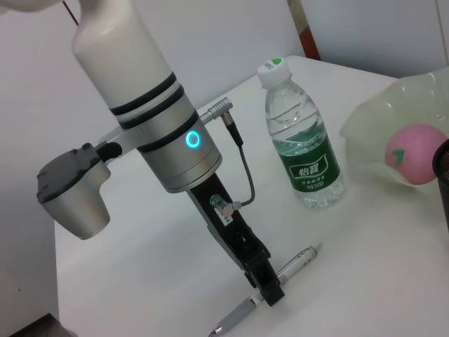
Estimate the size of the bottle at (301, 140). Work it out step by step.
Real span ≈ 18.0 cm
Edge pixels: (271, 60), (325, 205)
Span in the image = √((325 - 271)² + (205 - 60)²) = 155 px
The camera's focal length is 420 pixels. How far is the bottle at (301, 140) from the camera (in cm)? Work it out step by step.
Distance from the camera = focal length · real span / span in the image = 420 · 18.0 / 155 = 48.8 cm
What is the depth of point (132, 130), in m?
0.314
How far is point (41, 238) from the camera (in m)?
0.911
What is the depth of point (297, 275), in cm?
43.6
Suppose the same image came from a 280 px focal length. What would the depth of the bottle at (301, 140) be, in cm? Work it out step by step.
Distance from the camera = focal length · real span / span in the image = 280 · 18.0 / 155 = 32.5 cm
